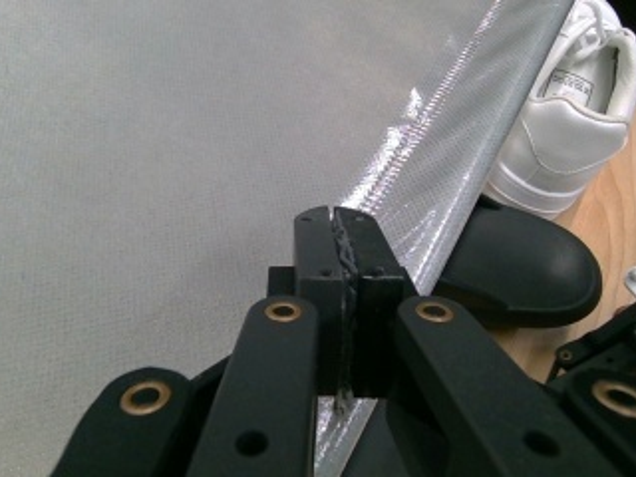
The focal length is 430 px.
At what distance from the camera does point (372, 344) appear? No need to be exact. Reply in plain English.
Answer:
The depth of point (372, 344) is 0.08m.
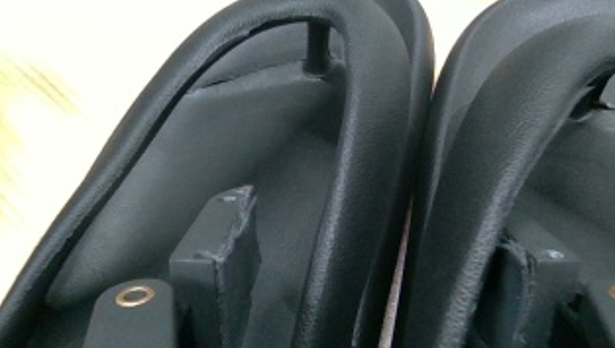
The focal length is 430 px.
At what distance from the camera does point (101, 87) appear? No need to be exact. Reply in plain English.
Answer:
The depth of point (101, 87) is 0.21m.
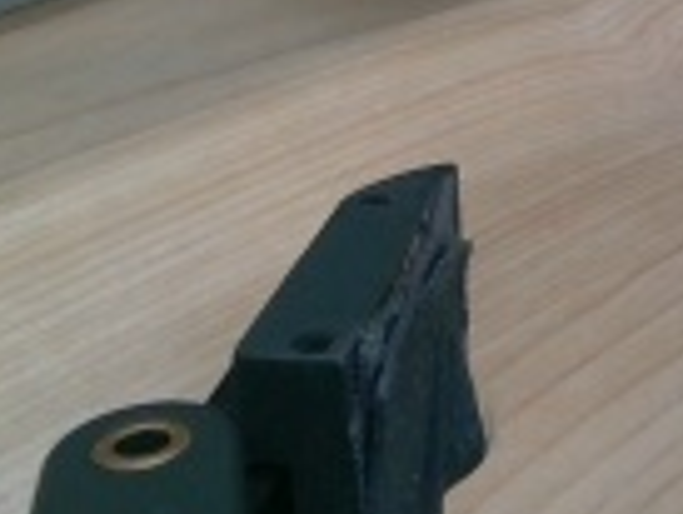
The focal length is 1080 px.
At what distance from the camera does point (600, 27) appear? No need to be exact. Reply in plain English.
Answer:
The depth of point (600, 27) is 0.26m.
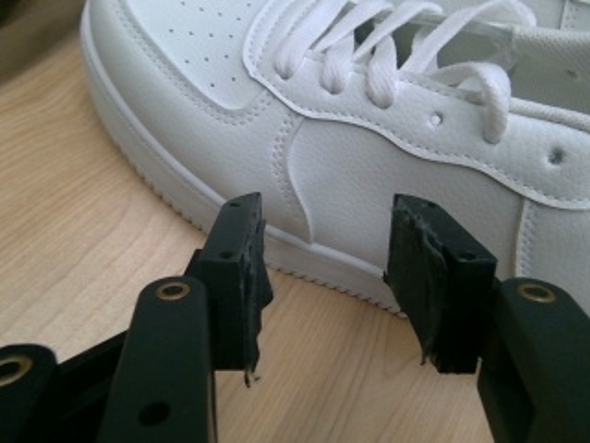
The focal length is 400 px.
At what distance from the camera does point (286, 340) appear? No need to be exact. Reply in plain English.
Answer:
The depth of point (286, 340) is 0.16m.
